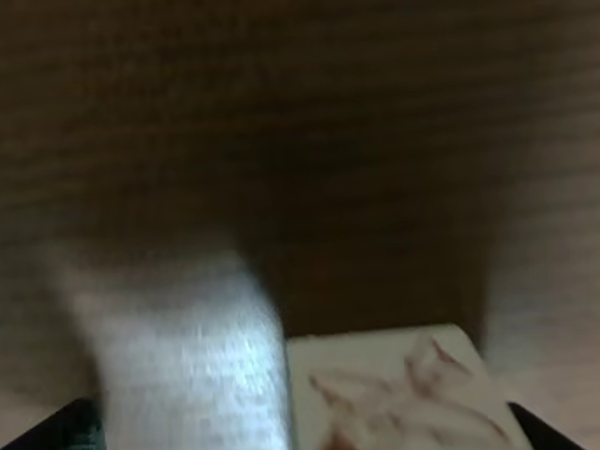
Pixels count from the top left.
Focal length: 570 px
Along the camera's viewing axis, the surface at 478,296 is 3.8 inches out.
The surface at 362,351 appears at a camera distance of 3.5 inches.
From where the picture was taken, the surface at 273,83 is about 3.0 inches away.
